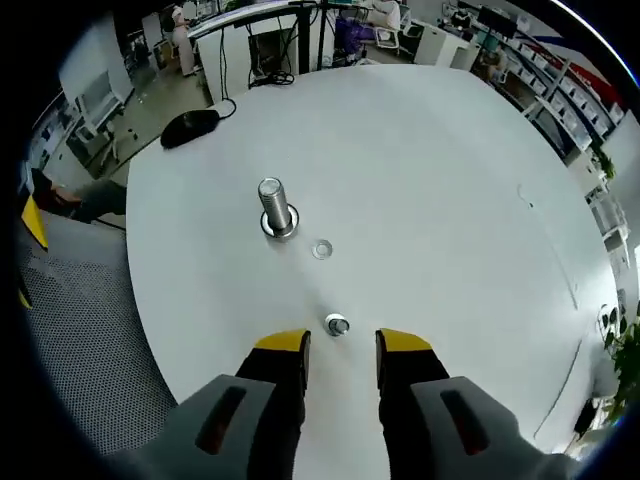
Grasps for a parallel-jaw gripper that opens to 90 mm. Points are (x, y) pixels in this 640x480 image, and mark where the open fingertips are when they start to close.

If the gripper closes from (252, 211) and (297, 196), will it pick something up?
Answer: Yes

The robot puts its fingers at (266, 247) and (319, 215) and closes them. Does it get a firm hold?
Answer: No

